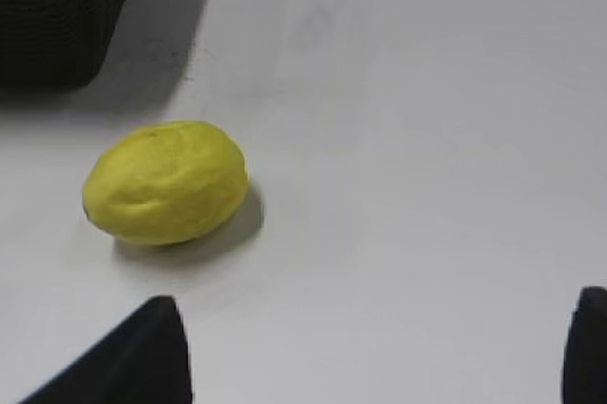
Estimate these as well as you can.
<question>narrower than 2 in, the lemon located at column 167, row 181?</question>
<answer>No.</answer>
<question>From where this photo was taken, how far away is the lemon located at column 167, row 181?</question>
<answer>Roughly 36 cm.</answer>
